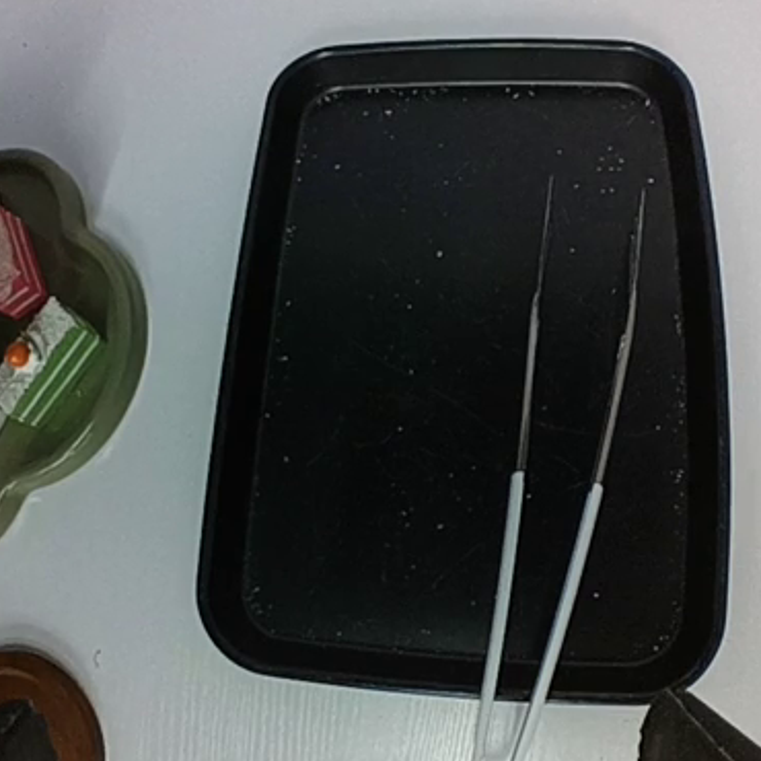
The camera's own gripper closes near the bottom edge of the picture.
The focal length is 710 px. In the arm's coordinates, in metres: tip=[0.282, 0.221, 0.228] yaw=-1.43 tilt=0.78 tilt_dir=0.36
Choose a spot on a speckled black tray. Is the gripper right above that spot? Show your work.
Speckled black tray: pixel (247, 406)
Spot straight below the gripper: (457, 640)
Error right in the picture: about -0.099 m
Error up in the picture: about 0.117 m
Picture right, in the arm's axes = (cos(yaw), sin(yaw)) = (cos(-1.43), sin(-1.43)) = (0.140, -0.990)
Picture up, in the arm's axes = (-sin(yaw), cos(yaw)) = (0.990, 0.140)
Move = error right * picture right + error up * picture up = -0.099 * (0.140, -0.990) + 0.117 * (0.990, 0.140) = (0.102, 0.114) m
New position = tip + move = (0.282, 0.221) + (0.102, 0.114) = (0.384, 0.335) m
Length of the move = sqrt(0.102^2 + 0.114^2) = 0.153 m
Lined up (within 0.02 m)? 0.153 >= 0.02, so no
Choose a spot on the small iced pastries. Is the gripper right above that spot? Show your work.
Small iced pastries: pixel (44, 356)
Spot straight below the gripper: (457, 640)
Error right in the picture: about -0.204 m
Error up in the picture: about 0.143 m
Picture right, in the arm's axes = (cos(yaw), sin(yaw)) = (cos(-1.43), sin(-1.43)) = (0.140, -0.990)
Picture up, in the arm's axes = (-sin(yaw), cos(yaw)) = (0.990, 0.140)
Move = error right * picture right + error up * picture up = -0.204 * (0.140, -0.990) + 0.143 * (0.990, 0.140) = (0.113, 0.222) m
New position = tip + move = (0.282, 0.221) + (0.113, 0.222) = (0.395, 0.443) m
Length of the move = sqrt(0.113^2 + 0.222^2) = 0.249 m
Lined up (within 0.02 m)? 0.249 >= 0.02, so no
